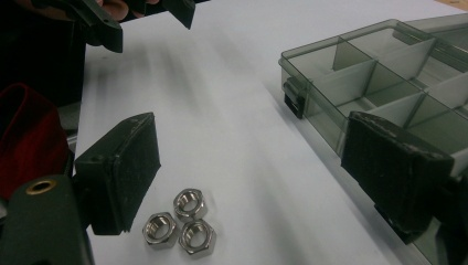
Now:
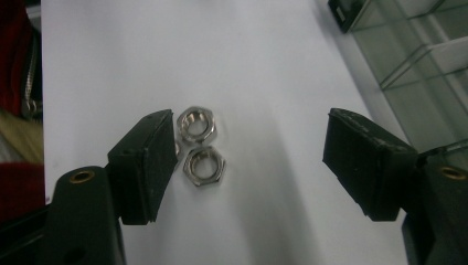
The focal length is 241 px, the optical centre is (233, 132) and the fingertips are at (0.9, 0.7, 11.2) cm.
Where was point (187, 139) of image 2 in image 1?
[181, 215]
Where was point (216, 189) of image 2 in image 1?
[208, 258]
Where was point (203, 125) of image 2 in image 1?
[195, 203]
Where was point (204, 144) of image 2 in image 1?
[196, 217]
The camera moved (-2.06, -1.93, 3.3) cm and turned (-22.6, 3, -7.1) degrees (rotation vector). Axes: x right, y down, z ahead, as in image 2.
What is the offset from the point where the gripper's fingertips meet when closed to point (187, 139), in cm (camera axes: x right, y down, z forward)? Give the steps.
In image 1: (181, 215)
Lens distortion: small
Without the rotation = (181, 215) rotated by (22.6, -3, 7.1) degrees = (167, 110)
Shift in y = 110 - 139 = -29 px
Pixels from centre = 110 - 132 = -22 px
Depth = (focal length * move down - pixels from centre * move ahead) / shift = (241 * (-1.93) - (-22) * 3.3) / (-29) = (-465.13 - (-72.6)) / (-29) = -392.53 / (-29) = 13.5 cm
Right of the camera = (x - centre x) * depth / focal length = (187 - 233) * 13.5 / 241 = -2.6 cm
Down from the camera = (y - centre y) * depth / focal length = (139 - 132) * 13.5 / 241 = 0.4 cm
Offset = (right, down, depth) - fingertips = (-2.6, 0.4, 13.5) - (0.9, 0.7, 11.2) = (-3.5, -0.3, 2.3) cm
Would closing now pinch that exact spot? no
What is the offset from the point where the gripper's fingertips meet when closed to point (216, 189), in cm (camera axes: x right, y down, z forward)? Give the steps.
In image 1: (208, 258)
Lens distortion: small
Without the rotation = (208, 258) rotated by (22.6, -3, 7.1) degrees = (190, 150)
Shift in y = 150 - 189 = -39 px
Pixels from centre = 150 - 132 = 18 px
Depth = (focal length * move down - pixels from centre * move ahead) / shift = (241 * (-1.93) - 18 * 3.3) / (-39) = (-465.13 - 59.4) / (-39) = -524.53 / (-39) = 13.4 cm
Right of the camera = (x - centre x) * depth / focal length = (216 - 233) * 13.4 / 241 = -0.9 cm
Down from the camera = (y - centre y) * depth / focal length = (189 - 132) * 13.4 / 241 = 3.2 cm
Offset = (right, down, depth) - fingertips = (-0.9, 3.2, 13.4) - (0.9, 0.7, 11.2) = (-1.8, 2.5, 2.2) cm
Would closing now pinch that exact spot? no
